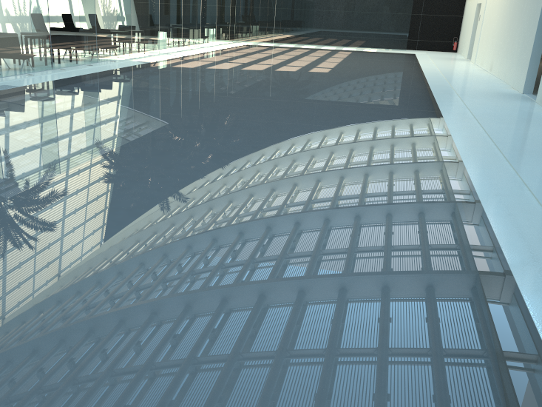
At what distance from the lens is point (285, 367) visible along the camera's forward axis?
10.7 feet

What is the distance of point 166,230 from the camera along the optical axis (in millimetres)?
5297

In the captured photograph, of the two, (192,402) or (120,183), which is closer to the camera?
(192,402)

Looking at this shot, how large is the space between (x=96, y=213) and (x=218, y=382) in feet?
9.74

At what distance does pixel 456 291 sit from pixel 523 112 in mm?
10235

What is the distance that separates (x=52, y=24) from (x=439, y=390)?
16.4 meters

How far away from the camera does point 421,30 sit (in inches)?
1455

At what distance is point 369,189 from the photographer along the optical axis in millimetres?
7040

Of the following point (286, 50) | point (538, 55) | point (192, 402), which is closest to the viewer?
point (192, 402)

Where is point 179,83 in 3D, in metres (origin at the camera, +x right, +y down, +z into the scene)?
(-2.21, -2.80, 15.98)

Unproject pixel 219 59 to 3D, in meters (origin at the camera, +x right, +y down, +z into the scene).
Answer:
(-1.87, -5.10, 24.40)

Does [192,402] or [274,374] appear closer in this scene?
[192,402]

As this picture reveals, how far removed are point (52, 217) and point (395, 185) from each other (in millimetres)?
3697

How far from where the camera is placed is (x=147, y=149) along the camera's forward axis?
838cm

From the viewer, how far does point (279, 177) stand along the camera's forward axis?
7.30 metres

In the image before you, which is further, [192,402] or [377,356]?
[377,356]

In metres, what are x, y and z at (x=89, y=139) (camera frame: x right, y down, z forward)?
(-2.45, -0.85, 8.83)

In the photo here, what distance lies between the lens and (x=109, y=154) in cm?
799

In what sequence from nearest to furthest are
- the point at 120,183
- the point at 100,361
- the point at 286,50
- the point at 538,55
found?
the point at 100,361, the point at 120,183, the point at 538,55, the point at 286,50

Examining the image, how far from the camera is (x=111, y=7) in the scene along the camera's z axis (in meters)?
20.8

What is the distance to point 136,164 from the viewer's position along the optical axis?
754 cm

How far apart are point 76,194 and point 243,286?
8.60ft

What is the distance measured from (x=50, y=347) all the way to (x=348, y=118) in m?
9.24
